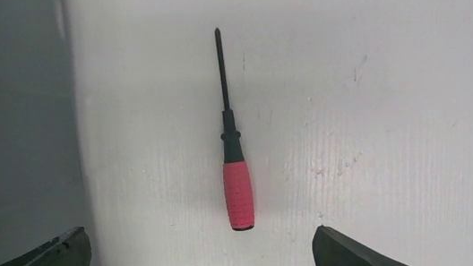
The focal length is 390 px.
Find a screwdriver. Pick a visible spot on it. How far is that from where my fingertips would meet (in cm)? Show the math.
Where the fingertips would meet: at (202, 231), depth ~ 14.9 cm
Screwdriver: at (237, 188), depth ~ 30.6 cm
Ahead = object depth - fingertip depth = 30.6 - 14.9 = 15.7 cm
Right of the fingertips ~ 2.7 cm
Down from the fingertips ~ -1.5 cm
Total distance = sqrt(ahead**2 + right**2 + down**2) = sqrt(15.7**2 + 2.7**2 + (-1.5)**2) = 16.0 cm
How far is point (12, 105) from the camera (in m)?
0.225
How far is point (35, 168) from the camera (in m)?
0.251
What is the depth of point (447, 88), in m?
0.295
